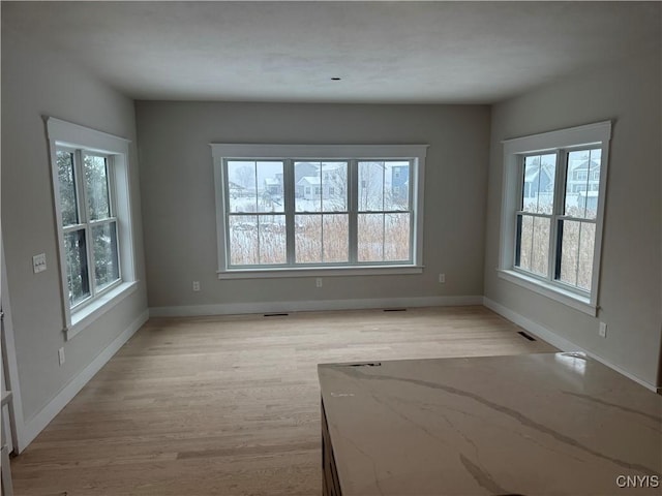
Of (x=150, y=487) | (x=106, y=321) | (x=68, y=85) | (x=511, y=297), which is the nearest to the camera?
(x=150, y=487)

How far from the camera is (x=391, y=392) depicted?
1346mm

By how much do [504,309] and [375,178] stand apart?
224 cm

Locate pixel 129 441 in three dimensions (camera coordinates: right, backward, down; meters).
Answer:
(-1.25, -2.58, 1.20)

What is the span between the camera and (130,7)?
223 centimetres

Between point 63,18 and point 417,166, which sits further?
point 417,166

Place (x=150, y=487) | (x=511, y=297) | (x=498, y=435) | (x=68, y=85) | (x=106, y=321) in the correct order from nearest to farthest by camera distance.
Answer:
1. (x=498, y=435)
2. (x=150, y=487)
3. (x=68, y=85)
4. (x=106, y=321)
5. (x=511, y=297)

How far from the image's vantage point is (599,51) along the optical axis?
3.01 metres

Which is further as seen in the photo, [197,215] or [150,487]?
[197,215]

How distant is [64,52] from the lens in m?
2.97

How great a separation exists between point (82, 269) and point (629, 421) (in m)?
3.81

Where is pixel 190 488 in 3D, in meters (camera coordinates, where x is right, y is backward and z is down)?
(-0.73, -2.18, 1.26)

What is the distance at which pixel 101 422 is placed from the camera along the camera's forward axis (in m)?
2.81

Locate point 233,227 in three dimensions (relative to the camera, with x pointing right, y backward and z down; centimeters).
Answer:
(-121, -514, -25)

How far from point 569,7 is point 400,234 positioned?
337 centimetres

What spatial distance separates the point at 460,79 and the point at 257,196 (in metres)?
2.63

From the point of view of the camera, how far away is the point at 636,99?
121 inches

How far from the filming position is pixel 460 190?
17.4ft

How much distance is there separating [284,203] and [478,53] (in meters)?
2.80

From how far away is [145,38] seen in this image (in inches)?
106

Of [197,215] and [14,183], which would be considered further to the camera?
[197,215]

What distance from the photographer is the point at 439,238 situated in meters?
5.39

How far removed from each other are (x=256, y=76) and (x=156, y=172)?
6.25ft
